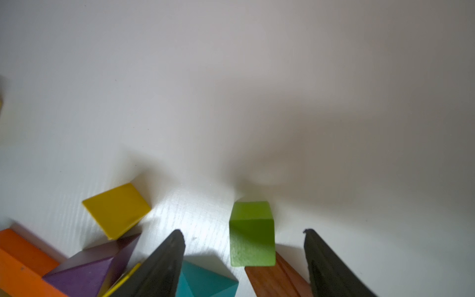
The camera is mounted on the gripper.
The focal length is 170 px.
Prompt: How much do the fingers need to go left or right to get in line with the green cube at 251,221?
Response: 0.7 cm right

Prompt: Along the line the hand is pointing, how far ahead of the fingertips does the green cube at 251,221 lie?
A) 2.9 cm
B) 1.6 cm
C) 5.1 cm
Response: B

